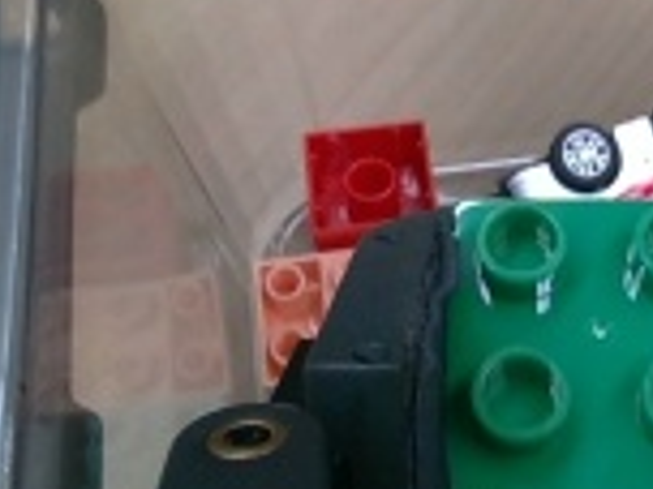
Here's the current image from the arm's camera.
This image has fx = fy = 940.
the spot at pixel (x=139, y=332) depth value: 6.5 in
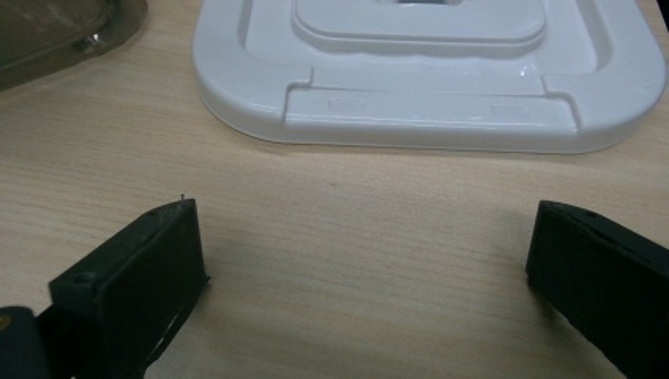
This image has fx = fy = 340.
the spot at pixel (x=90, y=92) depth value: 5.0 in
